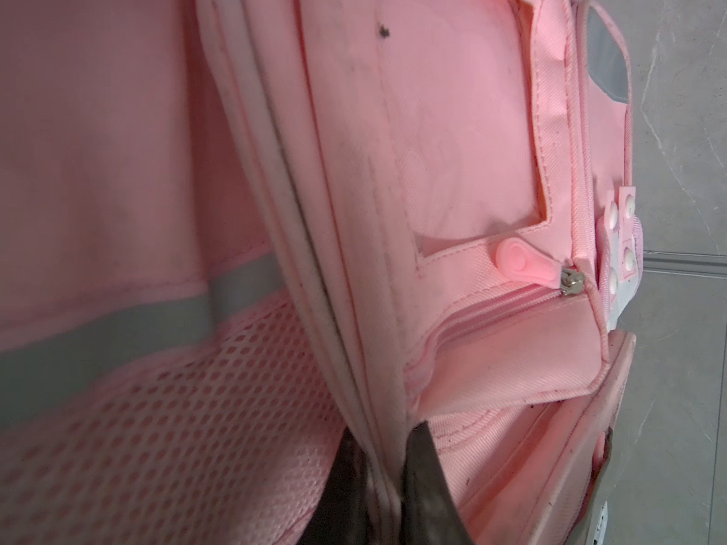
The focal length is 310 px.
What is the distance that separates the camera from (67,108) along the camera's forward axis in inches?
2.17

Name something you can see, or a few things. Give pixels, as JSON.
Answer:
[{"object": "whitish piping", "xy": [330, 329]}]

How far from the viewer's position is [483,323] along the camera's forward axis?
0.109 meters

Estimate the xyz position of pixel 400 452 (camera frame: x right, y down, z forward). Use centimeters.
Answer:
(0.9, 3.9, 7.1)

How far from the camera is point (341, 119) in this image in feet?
0.212

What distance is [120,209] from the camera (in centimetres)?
5.9

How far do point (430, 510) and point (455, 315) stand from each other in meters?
0.054

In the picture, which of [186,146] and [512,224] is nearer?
[186,146]

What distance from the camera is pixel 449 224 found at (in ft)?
0.324

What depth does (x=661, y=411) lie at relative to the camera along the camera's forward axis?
1.947ft

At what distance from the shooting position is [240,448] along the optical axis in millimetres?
83

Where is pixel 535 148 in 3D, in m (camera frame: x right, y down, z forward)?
(0.075, -0.051, 0.127)

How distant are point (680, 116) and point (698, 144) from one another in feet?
0.196

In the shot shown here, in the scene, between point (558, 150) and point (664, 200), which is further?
point (664, 200)

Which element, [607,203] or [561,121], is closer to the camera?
[561,121]

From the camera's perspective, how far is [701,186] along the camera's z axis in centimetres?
44.2

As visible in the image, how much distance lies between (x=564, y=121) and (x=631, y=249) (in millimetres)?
138

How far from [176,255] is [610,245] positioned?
0.756 feet
